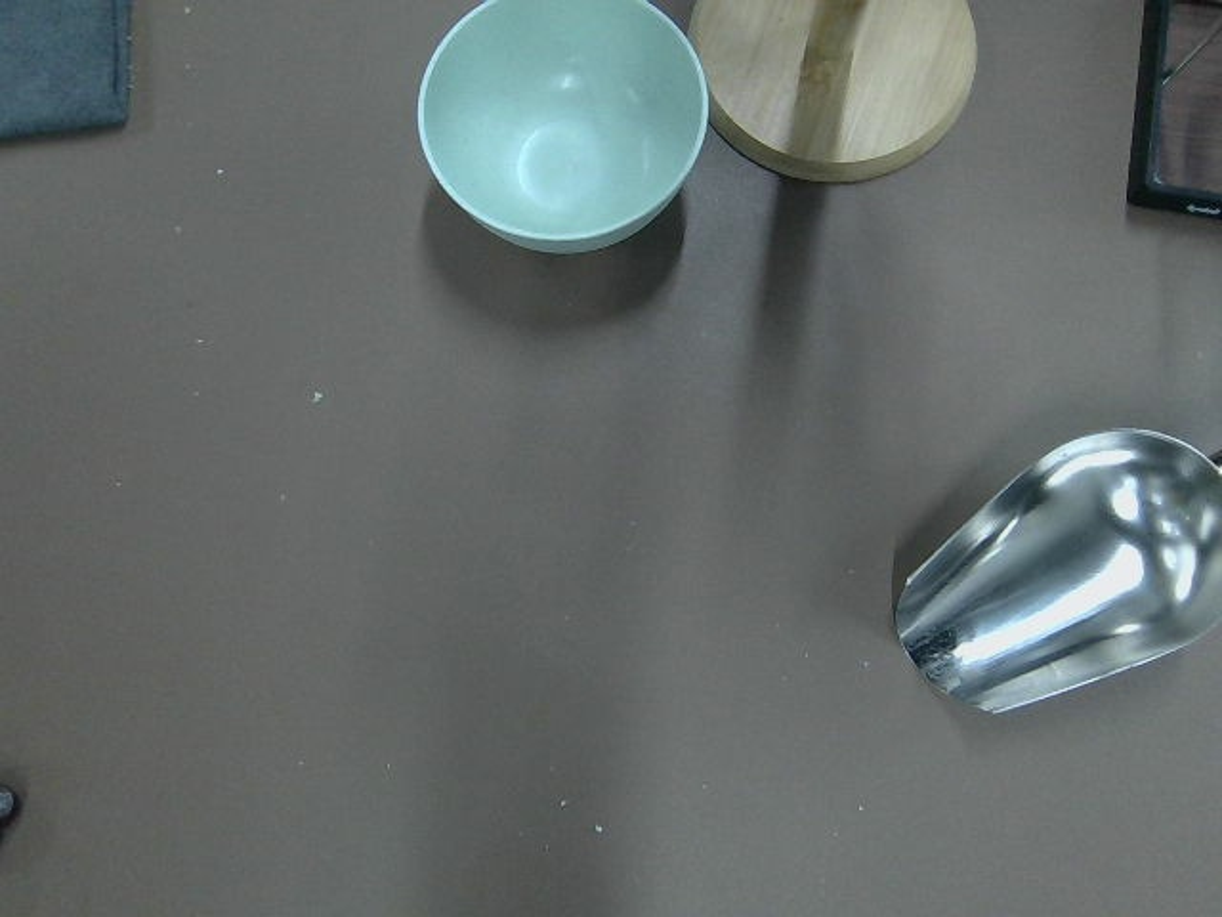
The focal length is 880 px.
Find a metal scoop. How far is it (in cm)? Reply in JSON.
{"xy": [1083, 574], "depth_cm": 39.1}
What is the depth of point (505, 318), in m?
0.449
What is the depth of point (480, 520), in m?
0.429
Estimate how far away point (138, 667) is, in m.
0.420
